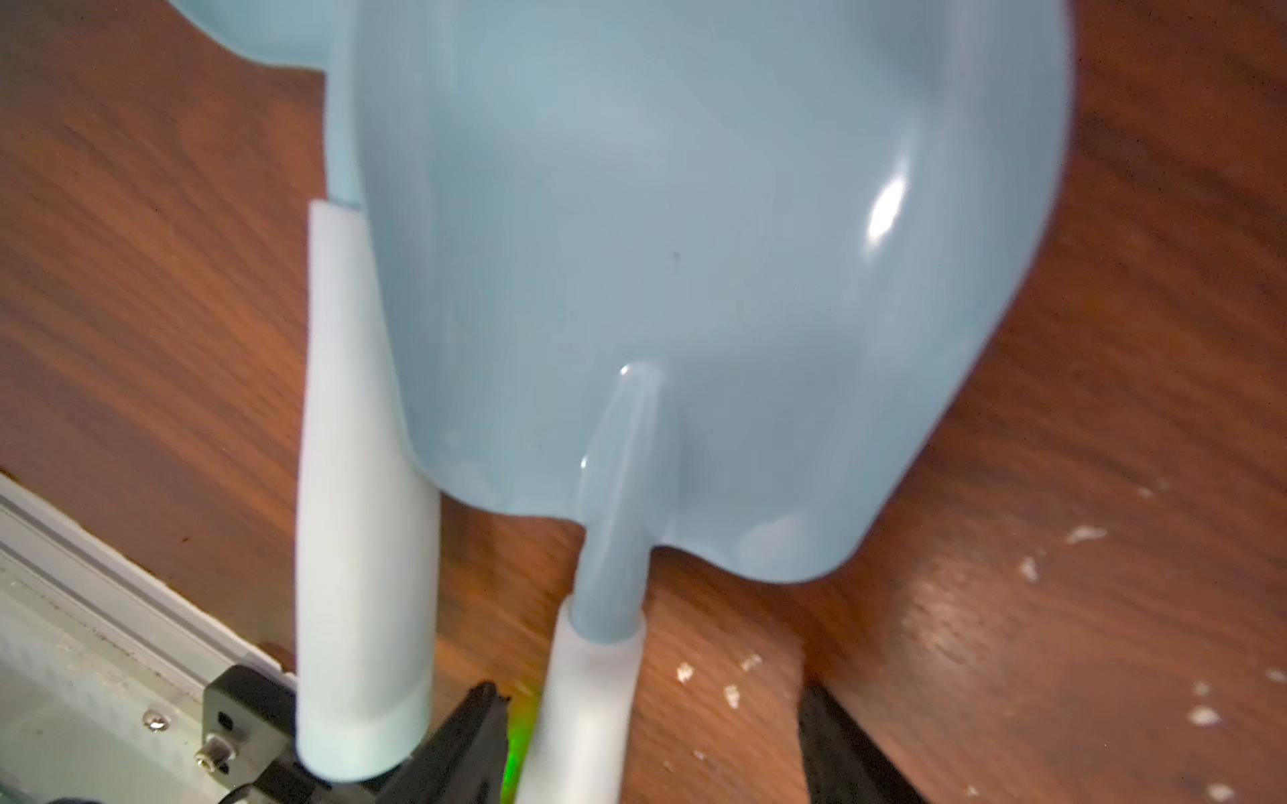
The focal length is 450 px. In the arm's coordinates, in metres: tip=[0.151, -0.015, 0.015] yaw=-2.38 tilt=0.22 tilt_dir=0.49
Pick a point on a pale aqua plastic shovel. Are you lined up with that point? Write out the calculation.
Pale aqua plastic shovel: pixel (704, 213)
Spot straight below the gripper: (645, 691)
Offset right in the image ≈ 0.009 m
Offset up in the image ≈ 0.085 m
Image right, in the arm's axes = (cos(yaw), sin(yaw)) = (cos(-2.38), sin(-2.38)) = (-0.724, -0.690)
Image up, in the arm's axes = (-sin(yaw), cos(yaw)) = (0.690, -0.724)
Move = offset right · image right + offset up · image up = 0.009 · (-0.724, -0.690) + 0.085 · (0.690, -0.724) = (0.052, -0.068) m
New position = tip + move = (0.151, -0.015) + (0.052, -0.068) = (0.203, -0.083) m
Length of the move = √(0.052² + (-0.068)²) = 0.086 m
Lined up (within 0.02 m)? 0.086 ≥ 0.02, so no
